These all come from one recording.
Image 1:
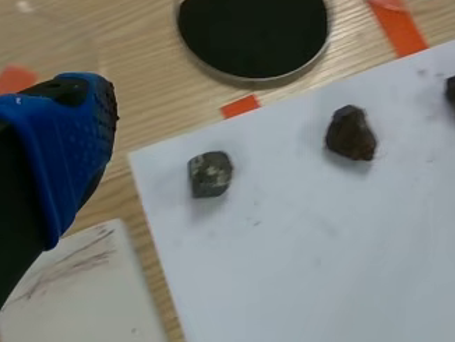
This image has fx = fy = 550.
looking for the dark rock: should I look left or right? right
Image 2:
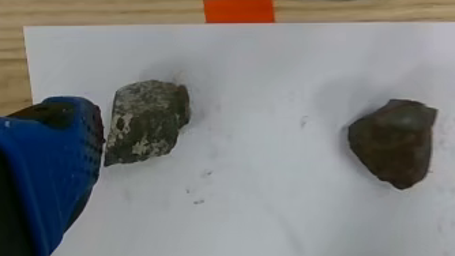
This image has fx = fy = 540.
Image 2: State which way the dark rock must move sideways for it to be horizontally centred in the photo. left
